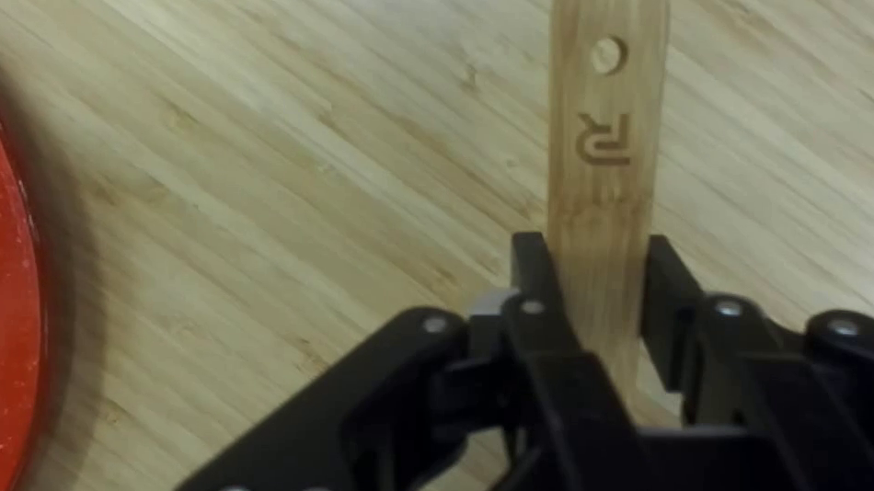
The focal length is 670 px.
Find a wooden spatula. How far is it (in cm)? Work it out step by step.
Location: (607, 58)
Endpoints: (548, 180), (652, 188)
Size in the image = √((652 - 548)² + (188 - 180)²) = 104 px
Real size ≈ 2.3 cm
Depth = focal length × real size / size in the image = 670 × 2.3 / 104 = 14.8 cm
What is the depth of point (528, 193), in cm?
21.2
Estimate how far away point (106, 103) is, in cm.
21.7
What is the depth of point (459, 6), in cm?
20.8
